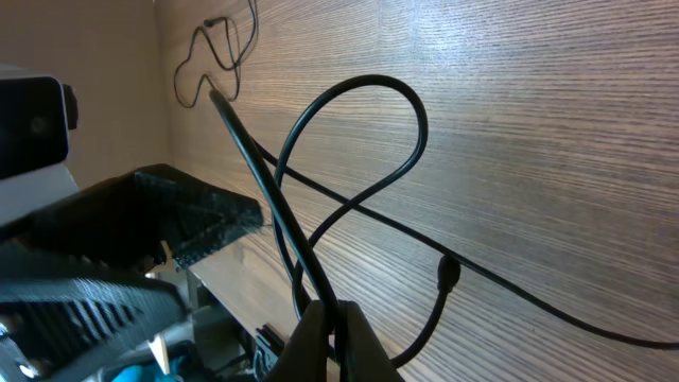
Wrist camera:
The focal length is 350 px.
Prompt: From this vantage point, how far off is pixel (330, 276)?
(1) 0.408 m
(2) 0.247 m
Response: (1)

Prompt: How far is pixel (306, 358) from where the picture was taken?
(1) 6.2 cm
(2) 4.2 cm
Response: (1)

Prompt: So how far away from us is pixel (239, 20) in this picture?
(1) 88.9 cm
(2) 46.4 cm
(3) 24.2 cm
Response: (2)

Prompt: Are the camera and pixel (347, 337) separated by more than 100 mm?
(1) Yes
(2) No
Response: (2)

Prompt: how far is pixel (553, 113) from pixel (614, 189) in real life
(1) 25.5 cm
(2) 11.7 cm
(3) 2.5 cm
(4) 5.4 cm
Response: (4)

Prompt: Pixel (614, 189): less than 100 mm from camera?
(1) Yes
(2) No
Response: (2)

